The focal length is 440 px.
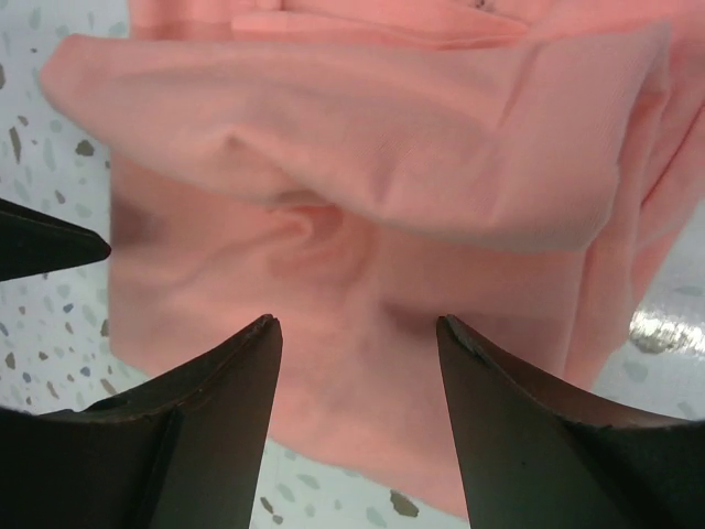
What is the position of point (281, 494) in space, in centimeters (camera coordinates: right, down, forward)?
(-5.4, 15.1, 29.2)

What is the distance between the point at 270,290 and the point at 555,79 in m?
0.134

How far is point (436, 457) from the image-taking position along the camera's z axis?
0.177 meters

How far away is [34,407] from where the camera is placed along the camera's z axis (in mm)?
429

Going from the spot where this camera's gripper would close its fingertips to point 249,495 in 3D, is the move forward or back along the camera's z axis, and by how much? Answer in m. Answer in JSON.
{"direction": "back", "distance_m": 0.040}

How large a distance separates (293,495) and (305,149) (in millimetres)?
250

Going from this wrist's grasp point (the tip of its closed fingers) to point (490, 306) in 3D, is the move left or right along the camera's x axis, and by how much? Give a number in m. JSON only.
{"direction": "right", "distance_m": 0.045}

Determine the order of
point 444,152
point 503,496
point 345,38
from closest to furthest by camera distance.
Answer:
point 503,496
point 444,152
point 345,38

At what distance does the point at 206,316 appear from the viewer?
0.206 meters

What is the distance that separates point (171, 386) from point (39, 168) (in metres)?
0.307

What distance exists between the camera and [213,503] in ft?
0.272

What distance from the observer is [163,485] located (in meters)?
0.062

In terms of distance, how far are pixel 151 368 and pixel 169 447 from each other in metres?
0.189

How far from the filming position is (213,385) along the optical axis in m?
0.085

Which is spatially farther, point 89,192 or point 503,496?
point 89,192

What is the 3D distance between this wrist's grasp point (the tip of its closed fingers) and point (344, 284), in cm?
3.6

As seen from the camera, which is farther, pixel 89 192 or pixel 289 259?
pixel 89 192

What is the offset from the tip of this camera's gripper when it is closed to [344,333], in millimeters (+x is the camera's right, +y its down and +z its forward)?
(-6, 8, 34)

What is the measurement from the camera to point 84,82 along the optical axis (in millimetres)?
170

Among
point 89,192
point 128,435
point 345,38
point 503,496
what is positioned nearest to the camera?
point 128,435

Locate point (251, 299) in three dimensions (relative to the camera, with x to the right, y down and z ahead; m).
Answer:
(-0.049, 0.013, 0.195)

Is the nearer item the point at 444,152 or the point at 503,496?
the point at 503,496

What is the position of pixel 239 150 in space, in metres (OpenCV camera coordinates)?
(-0.037, -0.036, 0.130)

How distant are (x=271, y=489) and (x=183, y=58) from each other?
0.875ft

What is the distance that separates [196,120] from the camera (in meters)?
0.138

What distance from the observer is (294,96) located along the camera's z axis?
0.130m

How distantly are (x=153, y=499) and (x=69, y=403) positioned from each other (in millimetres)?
415
